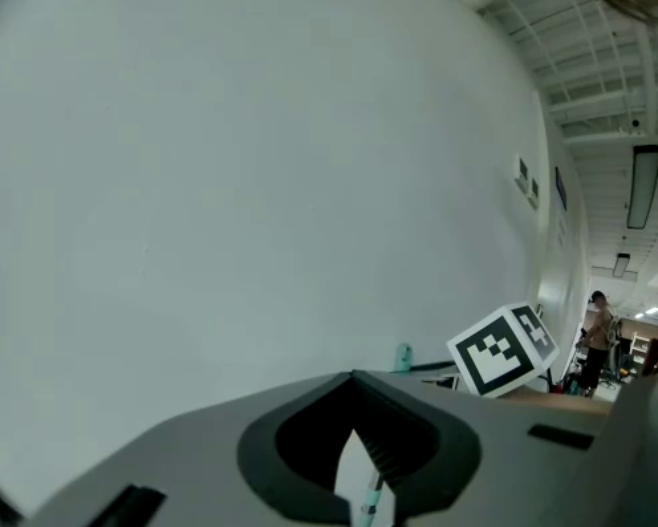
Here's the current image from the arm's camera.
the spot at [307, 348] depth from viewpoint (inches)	9.5
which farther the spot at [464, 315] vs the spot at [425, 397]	spot at [464, 315]
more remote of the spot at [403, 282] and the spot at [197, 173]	spot at [403, 282]
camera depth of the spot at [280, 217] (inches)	8.7
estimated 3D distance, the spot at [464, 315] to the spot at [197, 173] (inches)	19.8
